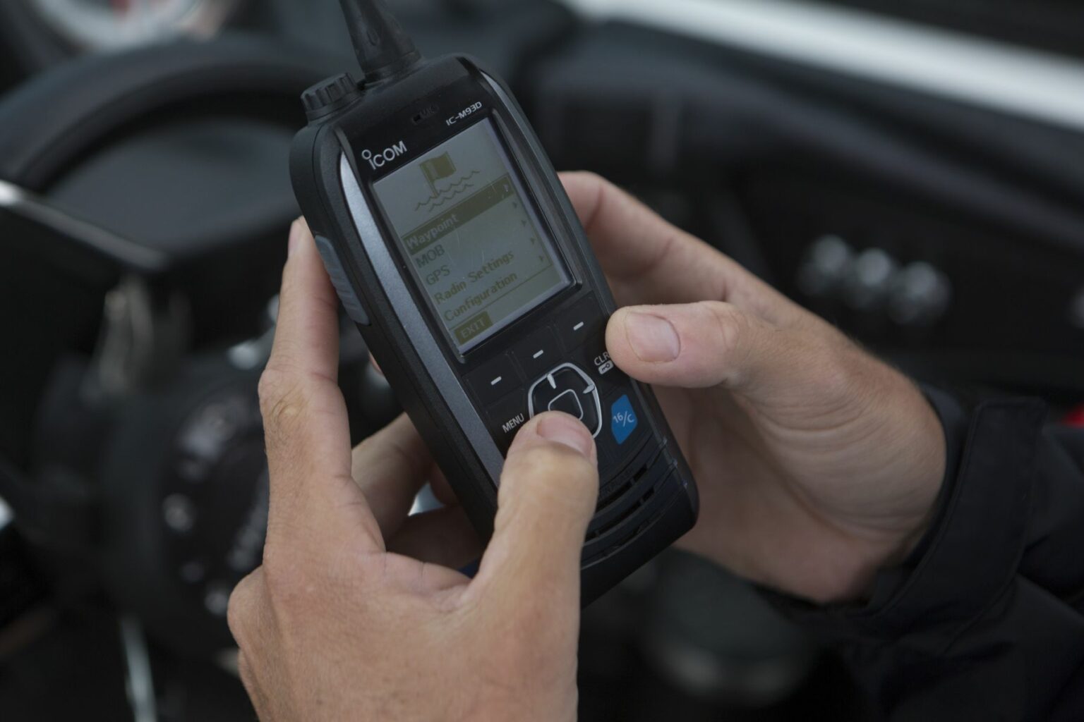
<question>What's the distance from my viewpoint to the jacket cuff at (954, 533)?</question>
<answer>16.9 in</answer>
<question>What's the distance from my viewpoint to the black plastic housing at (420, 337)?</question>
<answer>15.4 in</answer>
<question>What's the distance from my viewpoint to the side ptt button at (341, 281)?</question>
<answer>15.2 in</answer>
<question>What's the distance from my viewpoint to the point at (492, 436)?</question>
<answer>15.6 in</answer>
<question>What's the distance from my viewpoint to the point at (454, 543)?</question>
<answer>17.3 in</answer>
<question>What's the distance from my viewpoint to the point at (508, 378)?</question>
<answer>15.9 in</answer>
